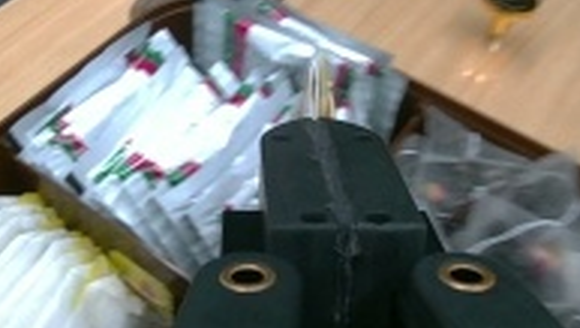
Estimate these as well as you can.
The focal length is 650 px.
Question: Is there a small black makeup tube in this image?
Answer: No.

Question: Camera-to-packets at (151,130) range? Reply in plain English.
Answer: About 269 millimeters from the camera.

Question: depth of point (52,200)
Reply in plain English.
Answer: Point (52,200) sits about 262 millimeters away.

